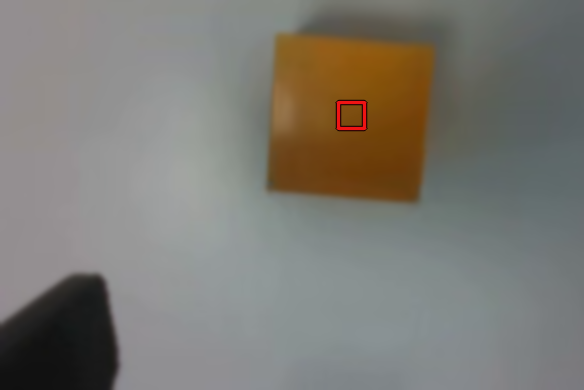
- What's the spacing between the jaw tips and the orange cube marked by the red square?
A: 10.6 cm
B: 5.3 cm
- B
